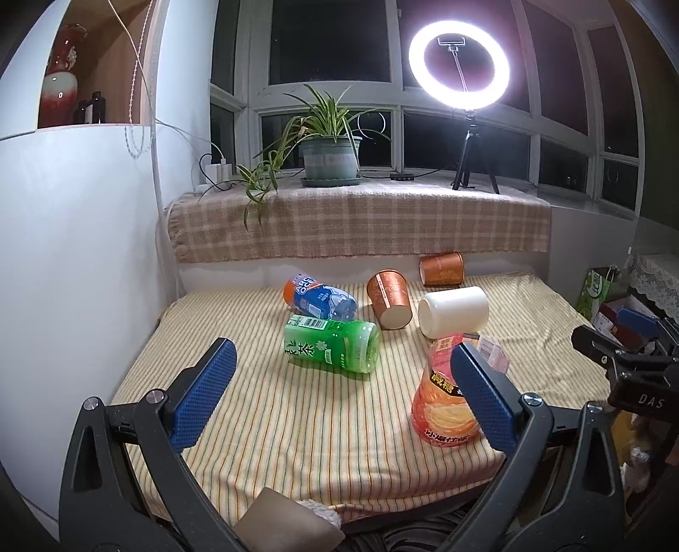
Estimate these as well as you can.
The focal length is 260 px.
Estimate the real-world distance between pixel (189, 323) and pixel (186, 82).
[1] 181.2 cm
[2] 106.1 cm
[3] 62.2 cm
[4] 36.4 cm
[3]
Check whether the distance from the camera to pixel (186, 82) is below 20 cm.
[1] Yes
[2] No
[2]
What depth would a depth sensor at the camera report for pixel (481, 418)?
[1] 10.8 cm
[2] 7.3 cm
[2]
